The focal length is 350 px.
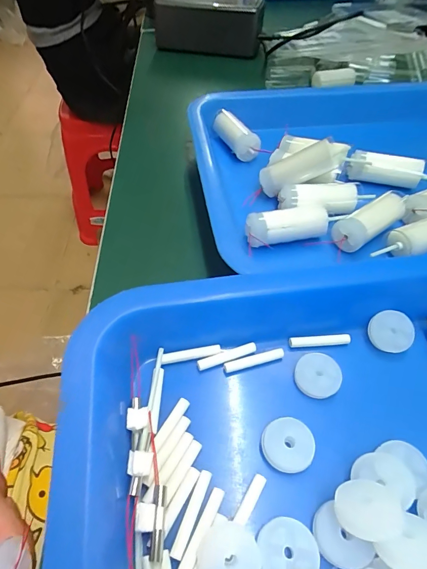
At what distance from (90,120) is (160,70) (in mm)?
654

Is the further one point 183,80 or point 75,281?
point 75,281

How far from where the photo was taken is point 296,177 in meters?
0.242

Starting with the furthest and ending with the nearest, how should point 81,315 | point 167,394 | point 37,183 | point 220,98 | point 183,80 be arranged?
point 37,183
point 81,315
point 183,80
point 220,98
point 167,394

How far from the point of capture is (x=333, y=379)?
0.162m

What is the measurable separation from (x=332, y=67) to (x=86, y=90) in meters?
0.760

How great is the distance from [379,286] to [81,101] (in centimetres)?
101.7

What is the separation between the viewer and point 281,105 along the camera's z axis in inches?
13.18

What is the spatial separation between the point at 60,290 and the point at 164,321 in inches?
42.87

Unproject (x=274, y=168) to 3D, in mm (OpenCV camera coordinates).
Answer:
(42, -81, 250)

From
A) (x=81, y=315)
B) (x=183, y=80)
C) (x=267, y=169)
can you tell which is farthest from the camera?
(x=81, y=315)

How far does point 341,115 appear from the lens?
360 mm

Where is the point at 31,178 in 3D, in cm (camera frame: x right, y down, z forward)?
(-84.6, -48.9, 160.9)

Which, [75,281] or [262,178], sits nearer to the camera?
[262,178]

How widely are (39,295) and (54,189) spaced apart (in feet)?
2.110

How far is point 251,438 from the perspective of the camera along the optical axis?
152 millimetres

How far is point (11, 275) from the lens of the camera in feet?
3.875

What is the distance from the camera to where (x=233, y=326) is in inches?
7.09

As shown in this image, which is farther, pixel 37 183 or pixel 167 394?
pixel 37 183

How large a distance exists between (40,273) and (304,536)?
1247 millimetres

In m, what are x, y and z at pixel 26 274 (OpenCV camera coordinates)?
(-0.644, -0.033, 1.183)

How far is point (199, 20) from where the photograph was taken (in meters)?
0.450

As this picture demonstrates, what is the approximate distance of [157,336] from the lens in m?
0.166
